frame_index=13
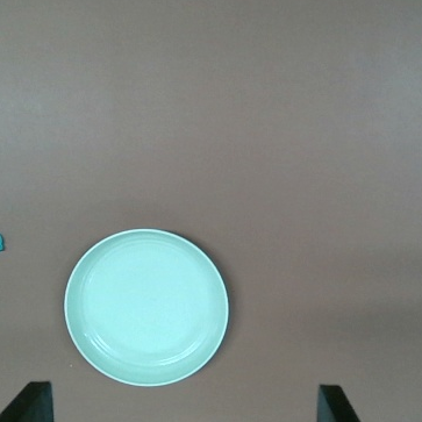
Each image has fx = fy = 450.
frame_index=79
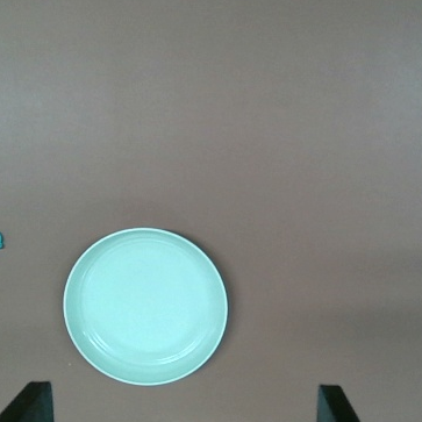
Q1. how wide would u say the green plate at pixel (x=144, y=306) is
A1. ~7.9 inches

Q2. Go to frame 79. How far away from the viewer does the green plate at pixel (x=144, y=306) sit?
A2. ~22.3 inches

